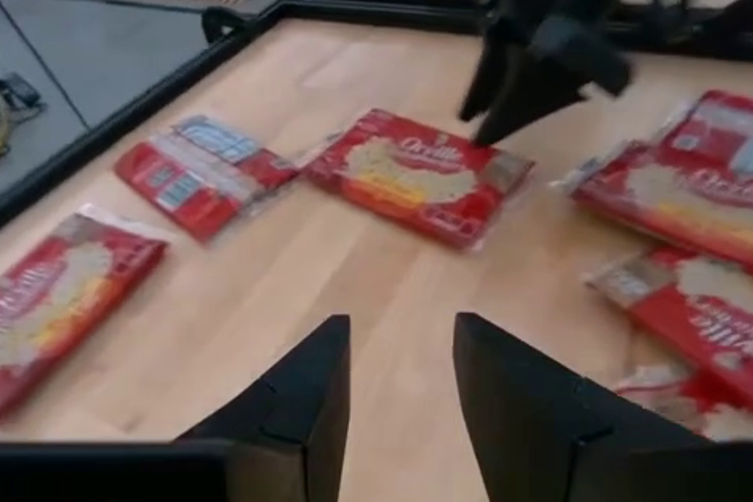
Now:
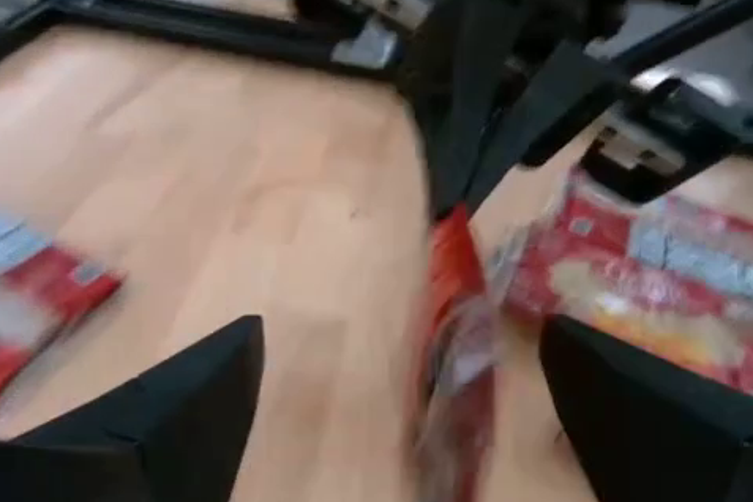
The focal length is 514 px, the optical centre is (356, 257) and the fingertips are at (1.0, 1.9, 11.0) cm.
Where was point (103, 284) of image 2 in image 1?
[288, 171]
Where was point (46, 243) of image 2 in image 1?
[261, 146]
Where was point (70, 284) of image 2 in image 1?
[270, 168]
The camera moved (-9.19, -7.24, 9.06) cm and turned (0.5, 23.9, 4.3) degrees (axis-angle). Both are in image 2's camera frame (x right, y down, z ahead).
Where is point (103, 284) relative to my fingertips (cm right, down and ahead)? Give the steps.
Same point in image 1: (288, 171)
Lens distortion: small
Corrected for the turn = (288, 171) rotated by (-0.5, -23.9, -4.3) degrees = (35, 177)
Parallax in y = 177 - 284 = -107 px
Pixels from centre = 177 - 257 = -80 px
Depth = (focal length * move down - pixels from centre * move ahead) / parallax = (514 * (-7.24) - (-80) * 9.06) / (-107) = (-3721.36 - (-724.8)) / (-107) = -2996.56 / (-107) = 28.0 cm
Right of the camera = (x - centre x) * depth / focal length = (103 - 356) * 28.0 / 514 = -13.8 cm
Down from the camera = (y - centre y) * depth / focal length = (284 - 257) * 28.0 / 514 = 1.5 cm
From the fingertips = (right, down, depth) - fingertips = (-13.8, 1.5, 28.0) - (1.0, 1.9, 11.0) = (-14.8, -0.4, 17.0) cm
Between the fingers? no
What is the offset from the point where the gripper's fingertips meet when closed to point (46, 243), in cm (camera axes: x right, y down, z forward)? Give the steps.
Same point in image 1: (261, 146)
Lens distortion: small
Corrected for the turn = (261, 146) rotated by (-0.5, -23.9, -4.3) degrees = (-5, 148)
Parallax in y = 148 - 243 = -95 px
Pixels from centre = 148 - 257 = -109 px
Depth = (focal length * move down - pixels from centre * move ahead) / parallax = (514 * (-7.24) - (-109) * 9.06) / (-95) = (-3721.36 - (-987.54)) / (-95) = -2733.82 / (-95) = 28.8 cm
Right of the camera ~ -17.6 cm
Down from the camera ~ -0.7 cm
From the fingertips = (right, down, depth) - fingertips = (-17.6, -0.7, 28.8) - (1.0, 1.9, 11.0) = (-18.6, -2.6, 17.8) cm
Between the fingers? no
